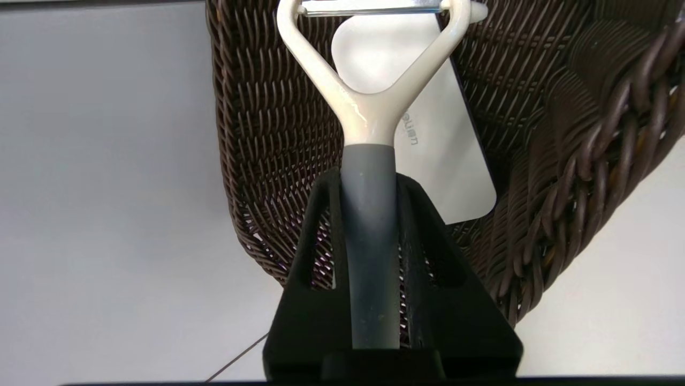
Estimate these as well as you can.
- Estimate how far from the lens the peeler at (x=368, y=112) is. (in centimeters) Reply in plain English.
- Roughly 11.7 cm from the viewpoint.
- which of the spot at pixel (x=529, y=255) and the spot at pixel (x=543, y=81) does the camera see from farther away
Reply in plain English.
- The spot at pixel (x=543, y=81) is further.
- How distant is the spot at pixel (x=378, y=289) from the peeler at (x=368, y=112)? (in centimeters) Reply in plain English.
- My estimate is 5.9 cm.
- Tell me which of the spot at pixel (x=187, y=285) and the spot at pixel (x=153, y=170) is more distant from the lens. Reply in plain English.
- That would be the spot at pixel (x=187, y=285).
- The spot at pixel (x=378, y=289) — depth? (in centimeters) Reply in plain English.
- Maybe 11.2 cm.
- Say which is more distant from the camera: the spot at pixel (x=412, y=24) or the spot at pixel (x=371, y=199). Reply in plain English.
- The spot at pixel (x=412, y=24) is the more distant one.
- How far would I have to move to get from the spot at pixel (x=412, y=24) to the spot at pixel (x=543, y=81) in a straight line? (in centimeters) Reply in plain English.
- They're about 7.1 cm apart.
